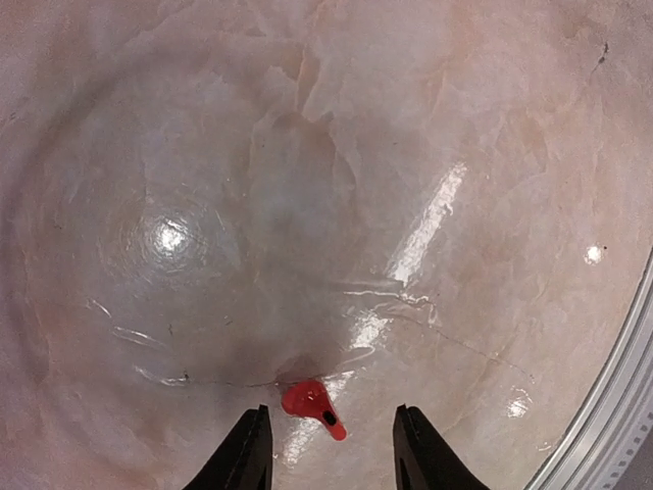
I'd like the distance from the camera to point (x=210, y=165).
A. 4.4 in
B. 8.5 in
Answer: A. 4.4 in
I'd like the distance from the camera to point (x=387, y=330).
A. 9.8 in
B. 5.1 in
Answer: B. 5.1 in
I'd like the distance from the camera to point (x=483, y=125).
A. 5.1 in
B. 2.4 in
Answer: A. 5.1 in
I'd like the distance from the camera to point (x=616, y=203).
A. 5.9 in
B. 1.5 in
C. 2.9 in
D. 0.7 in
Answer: A. 5.9 in
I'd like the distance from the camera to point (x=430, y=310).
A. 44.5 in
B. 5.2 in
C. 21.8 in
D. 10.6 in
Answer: B. 5.2 in
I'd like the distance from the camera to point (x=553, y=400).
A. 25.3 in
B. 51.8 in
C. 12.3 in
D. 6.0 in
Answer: D. 6.0 in
